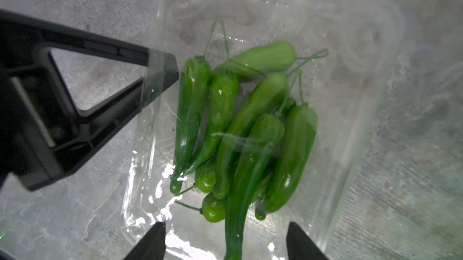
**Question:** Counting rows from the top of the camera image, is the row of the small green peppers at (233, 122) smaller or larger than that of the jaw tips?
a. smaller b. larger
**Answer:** a

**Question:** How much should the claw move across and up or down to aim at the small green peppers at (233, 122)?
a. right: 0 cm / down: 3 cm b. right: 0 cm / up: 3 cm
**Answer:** b

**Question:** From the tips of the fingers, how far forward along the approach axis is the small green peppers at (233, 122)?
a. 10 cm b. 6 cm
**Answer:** b

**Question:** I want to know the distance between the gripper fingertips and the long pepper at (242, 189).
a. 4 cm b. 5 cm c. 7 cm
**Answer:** a

